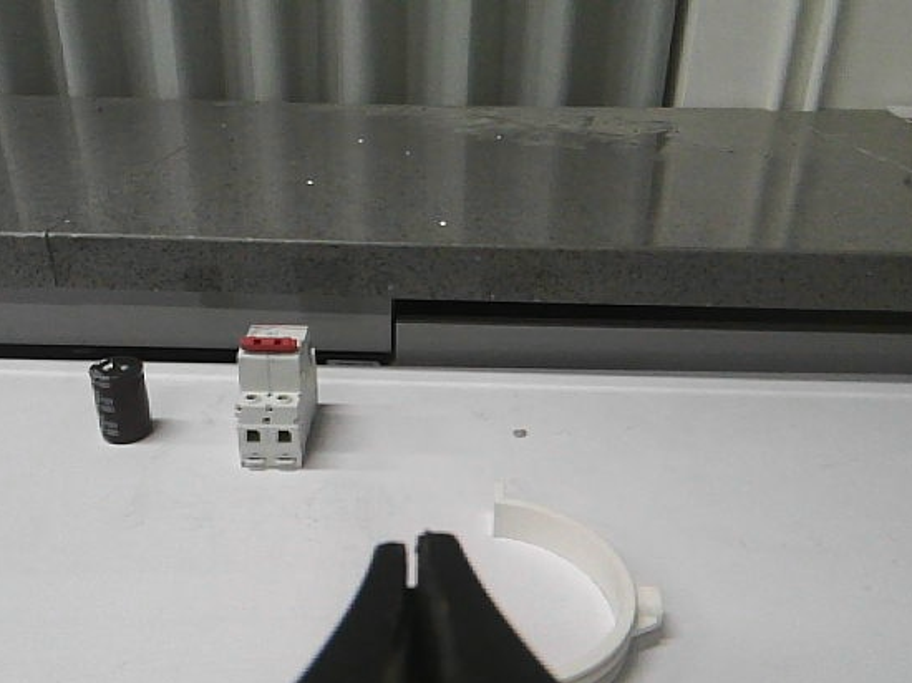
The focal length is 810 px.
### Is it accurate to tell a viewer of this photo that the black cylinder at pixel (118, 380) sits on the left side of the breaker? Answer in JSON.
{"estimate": "yes"}

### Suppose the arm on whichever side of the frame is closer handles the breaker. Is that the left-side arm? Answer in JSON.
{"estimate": "yes"}

